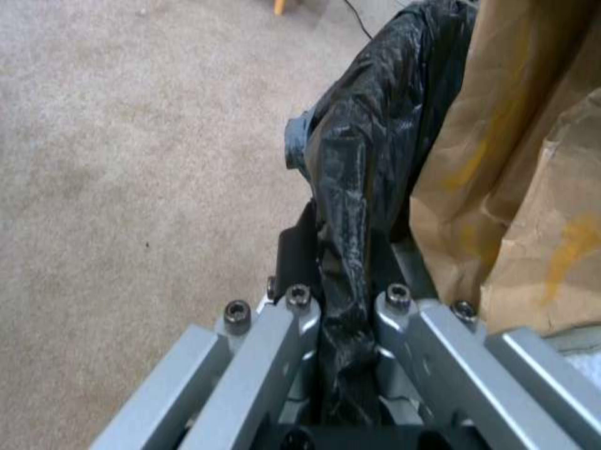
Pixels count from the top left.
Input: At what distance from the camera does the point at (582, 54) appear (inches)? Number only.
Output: 5.3
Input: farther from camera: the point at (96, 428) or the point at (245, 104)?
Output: point at (245, 104)
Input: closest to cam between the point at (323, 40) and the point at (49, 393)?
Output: point at (49, 393)
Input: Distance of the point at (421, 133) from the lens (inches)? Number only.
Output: 5.8
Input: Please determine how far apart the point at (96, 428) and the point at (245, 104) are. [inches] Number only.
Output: 23.6
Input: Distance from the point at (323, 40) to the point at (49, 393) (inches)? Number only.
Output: 43.0
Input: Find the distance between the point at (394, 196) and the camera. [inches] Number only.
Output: 5.9
